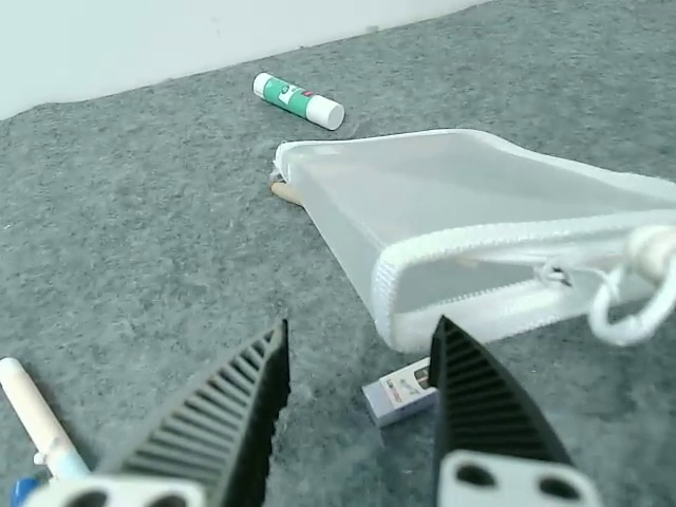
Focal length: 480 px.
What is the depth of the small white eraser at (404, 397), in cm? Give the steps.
Real span ≈ 1.9 cm
Opposite edges: (394, 372), (412, 413)
Span in the image = sqrt((412 - 394)^2 + (413 - 372)^2) = 45 px
Depth = focal length * real span / span in the image = 480 * 1.9 / 45 = 20.3 cm
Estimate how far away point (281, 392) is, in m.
0.120
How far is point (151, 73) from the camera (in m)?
0.410
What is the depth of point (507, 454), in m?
0.076
